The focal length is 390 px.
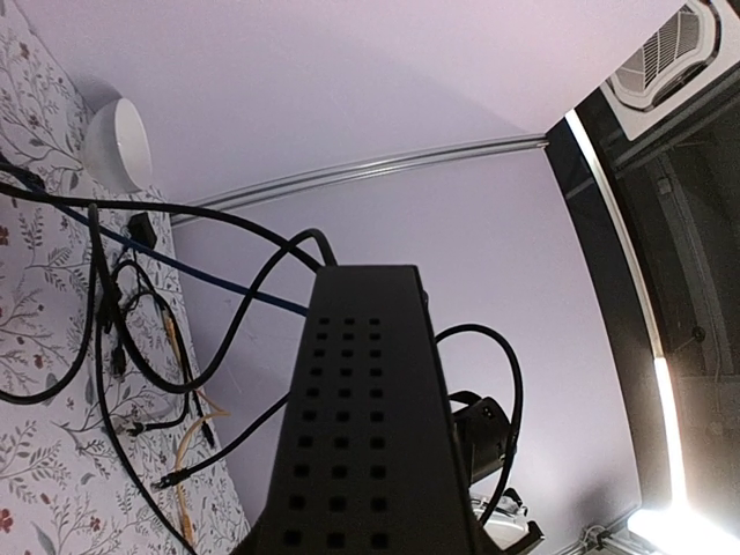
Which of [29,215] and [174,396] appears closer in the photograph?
[29,215]

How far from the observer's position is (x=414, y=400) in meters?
0.063

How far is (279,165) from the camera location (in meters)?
0.757

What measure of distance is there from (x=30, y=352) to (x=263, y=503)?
600 millimetres

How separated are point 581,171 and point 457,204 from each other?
1.912m

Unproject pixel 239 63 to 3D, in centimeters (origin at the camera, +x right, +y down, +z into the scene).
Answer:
(-16.2, -26.8, 44.0)

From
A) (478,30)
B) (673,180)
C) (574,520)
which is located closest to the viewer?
(478,30)

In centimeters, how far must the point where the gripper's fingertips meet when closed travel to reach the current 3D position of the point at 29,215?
34.5

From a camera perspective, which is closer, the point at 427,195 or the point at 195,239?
the point at 195,239

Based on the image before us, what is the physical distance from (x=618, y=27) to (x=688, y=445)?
2.565 m

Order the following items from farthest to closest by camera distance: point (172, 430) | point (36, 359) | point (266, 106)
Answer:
point (266, 106) > point (172, 430) > point (36, 359)

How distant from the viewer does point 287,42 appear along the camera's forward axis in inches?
16.95

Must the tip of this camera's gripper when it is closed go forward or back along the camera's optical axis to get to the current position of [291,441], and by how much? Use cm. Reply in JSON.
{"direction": "back", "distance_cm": 3.8}

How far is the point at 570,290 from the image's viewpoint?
896 mm

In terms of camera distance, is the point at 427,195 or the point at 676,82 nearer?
the point at 427,195

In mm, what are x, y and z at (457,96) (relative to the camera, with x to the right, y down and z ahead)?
(168, -324, 667)

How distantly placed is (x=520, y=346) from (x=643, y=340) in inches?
68.87

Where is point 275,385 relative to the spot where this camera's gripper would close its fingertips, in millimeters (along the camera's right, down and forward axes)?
(-180, 173, 651)

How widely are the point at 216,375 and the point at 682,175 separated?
2.550m

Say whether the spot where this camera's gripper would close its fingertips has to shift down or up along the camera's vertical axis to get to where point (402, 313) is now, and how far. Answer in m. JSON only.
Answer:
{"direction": "up", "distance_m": 0.043}

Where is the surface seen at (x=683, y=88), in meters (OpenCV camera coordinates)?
(1.518, -0.877, 1.316)

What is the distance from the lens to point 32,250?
0.250m

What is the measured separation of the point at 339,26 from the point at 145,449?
0.552 m

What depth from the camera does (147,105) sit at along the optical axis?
0.449m

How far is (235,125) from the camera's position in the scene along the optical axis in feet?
1.875

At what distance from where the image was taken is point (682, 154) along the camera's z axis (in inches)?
70.64

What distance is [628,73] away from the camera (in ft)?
5.210
